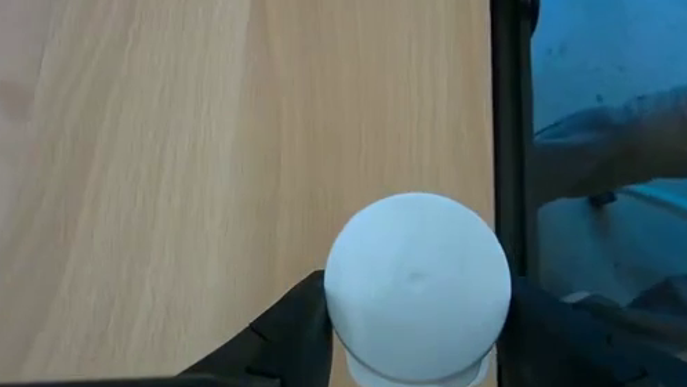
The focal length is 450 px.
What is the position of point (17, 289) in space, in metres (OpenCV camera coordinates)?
(-0.127, 0.038, 0.180)

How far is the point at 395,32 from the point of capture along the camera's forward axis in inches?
8.29

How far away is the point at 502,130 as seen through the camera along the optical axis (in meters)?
0.209

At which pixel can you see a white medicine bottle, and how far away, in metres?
(415, 288), 0.090 metres

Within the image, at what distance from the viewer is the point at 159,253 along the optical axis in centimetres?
18.4

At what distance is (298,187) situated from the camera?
0.191m

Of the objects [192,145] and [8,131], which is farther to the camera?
[8,131]

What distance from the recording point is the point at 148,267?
0.182 meters

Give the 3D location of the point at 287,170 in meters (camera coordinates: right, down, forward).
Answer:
(-0.023, -0.009, 0.193)

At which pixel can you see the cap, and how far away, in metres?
(406, 372), 0.086 metres

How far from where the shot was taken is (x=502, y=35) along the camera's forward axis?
0.751 ft

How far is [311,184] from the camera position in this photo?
0.628 feet

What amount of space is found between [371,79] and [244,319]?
11.7cm

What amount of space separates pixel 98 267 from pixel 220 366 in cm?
14.4

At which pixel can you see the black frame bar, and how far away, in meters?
(512,105), 0.221 meters

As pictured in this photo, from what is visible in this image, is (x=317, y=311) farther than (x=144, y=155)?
No

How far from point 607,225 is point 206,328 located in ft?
3.213

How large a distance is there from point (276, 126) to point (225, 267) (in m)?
0.064

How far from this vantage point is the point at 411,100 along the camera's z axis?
20.1cm

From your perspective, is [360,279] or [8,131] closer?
[360,279]
